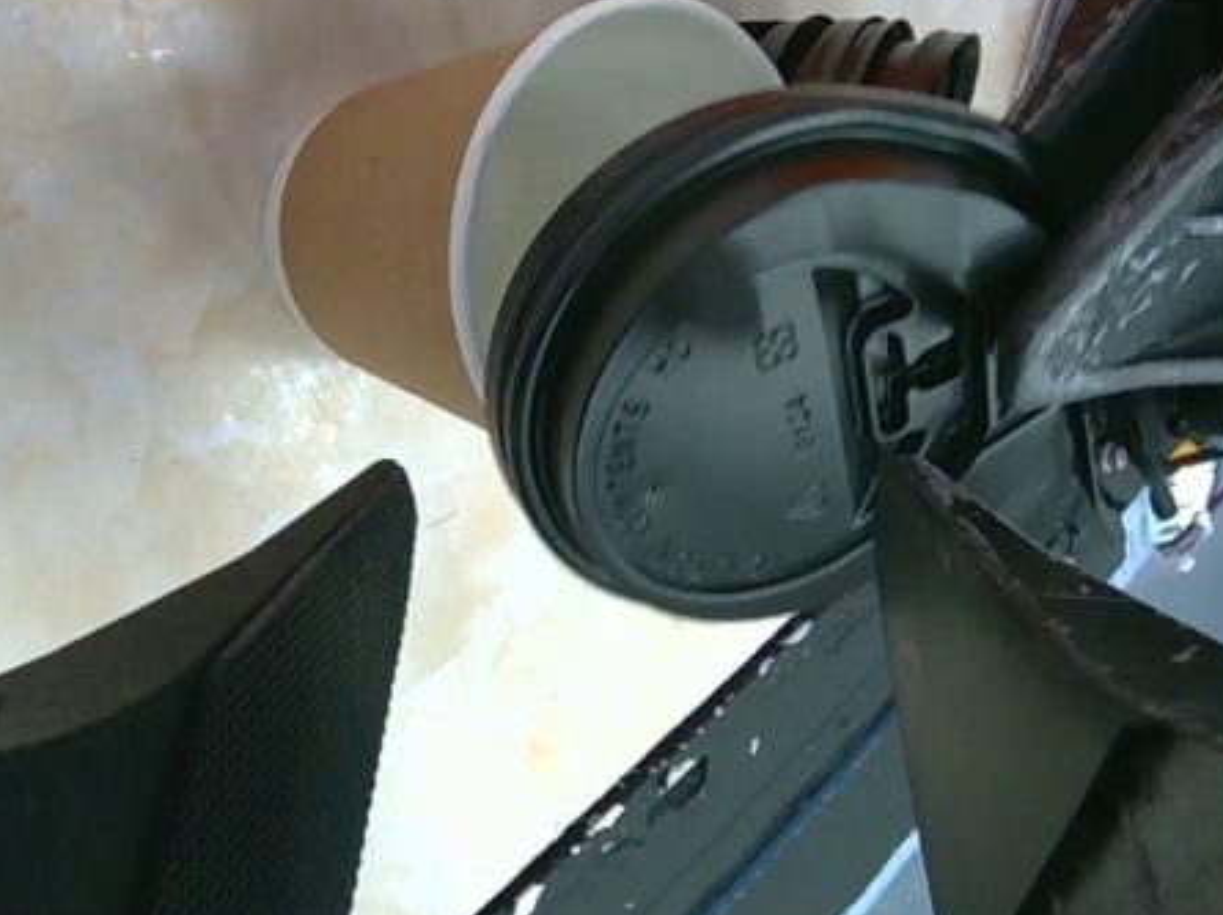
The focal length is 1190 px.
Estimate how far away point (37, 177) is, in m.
0.223
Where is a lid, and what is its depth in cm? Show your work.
Position in the image: (740, 347)
Edges: (689, 615), (818, 89)
Size in the image = √((818 - 689)² + (615 - 89)²) = 542 px
Real size ≈ 8.0 cm
Depth = focal length × real size / size in the image = 1190 × 8.0 / 542 = 17.6 cm
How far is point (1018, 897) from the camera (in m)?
0.091
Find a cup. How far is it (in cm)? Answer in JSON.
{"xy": [424, 179], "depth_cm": 19.8}
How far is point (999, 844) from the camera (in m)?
0.096
